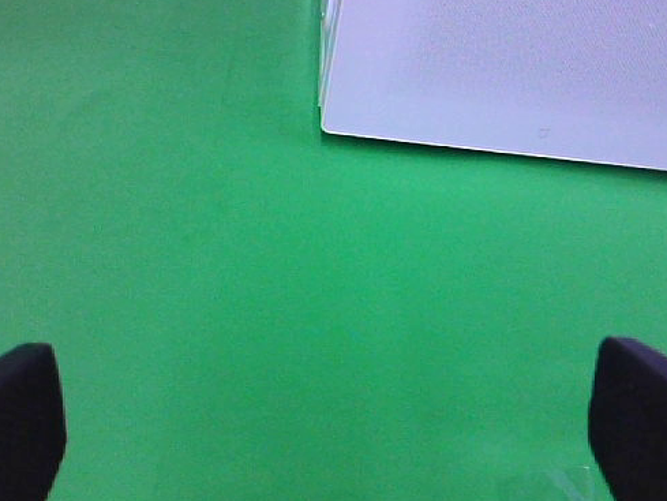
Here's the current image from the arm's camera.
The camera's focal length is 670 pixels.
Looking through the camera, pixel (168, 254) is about 32 centimetres away.
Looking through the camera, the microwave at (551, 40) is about 32 centimetres away.
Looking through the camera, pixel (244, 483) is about 25 centimetres away.
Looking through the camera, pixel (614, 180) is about 37 centimetres away.
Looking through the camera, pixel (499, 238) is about 34 centimetres away.
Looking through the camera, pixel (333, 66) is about 33 centimetres away.
